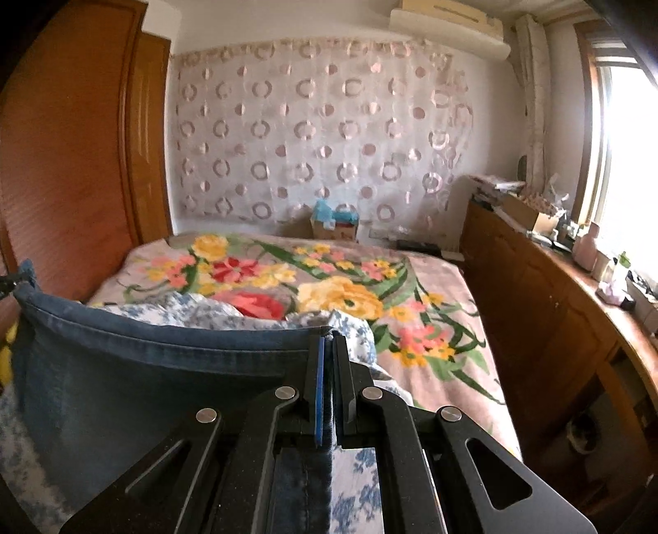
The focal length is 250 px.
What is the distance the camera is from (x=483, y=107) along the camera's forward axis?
1.326 metres

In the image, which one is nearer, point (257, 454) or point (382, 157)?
point (257, 454)

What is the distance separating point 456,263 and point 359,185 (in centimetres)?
89.5

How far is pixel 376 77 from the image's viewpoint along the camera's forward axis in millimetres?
1366

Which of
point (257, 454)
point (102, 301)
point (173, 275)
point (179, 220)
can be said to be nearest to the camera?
point (257, 454)

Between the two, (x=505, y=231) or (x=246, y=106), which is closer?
(x=505, y=231)

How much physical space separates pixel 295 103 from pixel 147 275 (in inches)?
59.13

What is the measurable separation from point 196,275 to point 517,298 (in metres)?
1.510

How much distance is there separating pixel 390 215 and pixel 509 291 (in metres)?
1.004

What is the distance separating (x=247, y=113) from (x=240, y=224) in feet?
2.934

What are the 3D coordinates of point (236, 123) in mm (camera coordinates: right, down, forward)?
(-667, -1191, 1602)

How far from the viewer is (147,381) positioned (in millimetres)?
151

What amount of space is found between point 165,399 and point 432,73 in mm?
2121

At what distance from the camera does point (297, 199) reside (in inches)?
74.02

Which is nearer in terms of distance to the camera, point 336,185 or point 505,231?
point 505,231

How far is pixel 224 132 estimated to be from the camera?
1.637 m

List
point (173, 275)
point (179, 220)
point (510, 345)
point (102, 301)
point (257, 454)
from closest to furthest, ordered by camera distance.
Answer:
point (257, 454) → point (102, 301) → point (173, 275) → point (510, 345) → point (179, 220)

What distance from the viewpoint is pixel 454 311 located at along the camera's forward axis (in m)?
0.807

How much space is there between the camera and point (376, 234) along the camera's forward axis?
1.894 m

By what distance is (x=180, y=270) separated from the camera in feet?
2.898

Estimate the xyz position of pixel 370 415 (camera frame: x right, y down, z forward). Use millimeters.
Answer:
(13, 39, 69)

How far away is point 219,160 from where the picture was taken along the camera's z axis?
1754mm

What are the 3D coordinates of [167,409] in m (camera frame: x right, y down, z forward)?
(-0.112, 0.090, 0.143)
